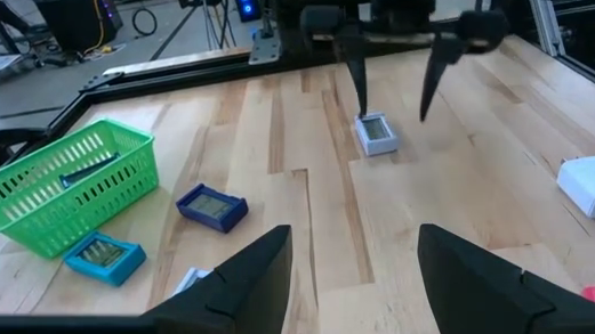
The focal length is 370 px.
Okay, the spot at pixel (352,152) versus the spot at pixel (480,195): which one's closer to the camera?
spot at pixel (480,195)
Could you estimate how far the spot at pixel (49,242) is from the camera in mm?
339
distance from camera to the spot at pixel (39,107) in mm?
3131
Who is nearer to the camera, the spot at pixel (265,302) or the spot at pixel (33,171)?
spot at pixel (265,302)
